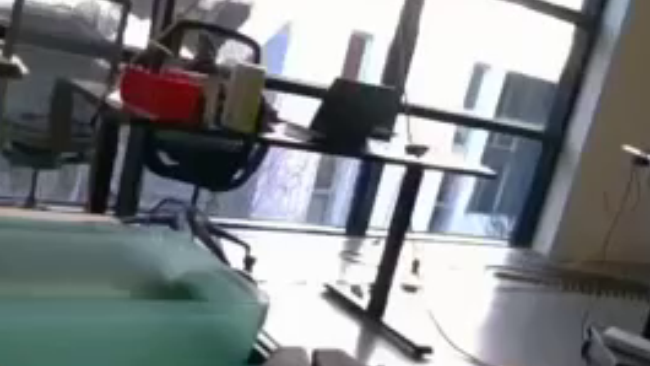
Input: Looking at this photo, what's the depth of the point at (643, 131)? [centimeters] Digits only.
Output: 531.7
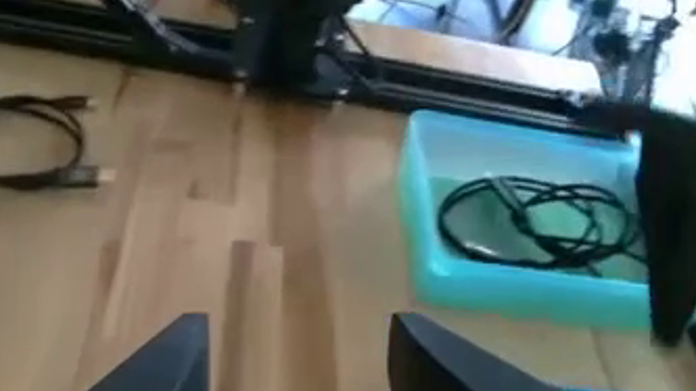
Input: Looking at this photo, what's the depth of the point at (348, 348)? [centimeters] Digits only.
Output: 52.5
